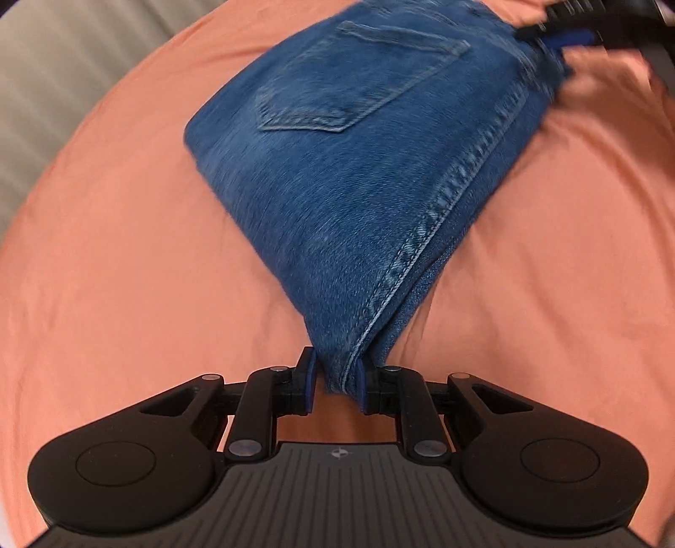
(1) Do you think the spot at pixel <538, 303> or the orange bedsheet located at <126, 274> is closer to the camera?
Solution: That's the spot at pixel <538, 303>.
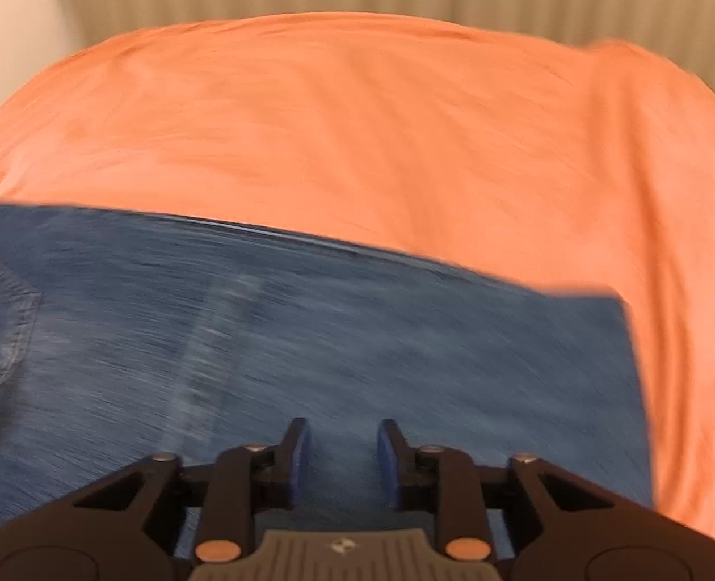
(2) Do you think the spot at pixel <36, 386> or the spot at pixel <608, 104> is closer to the camera?
Solution: That's the spot at pixel <36, 386>.
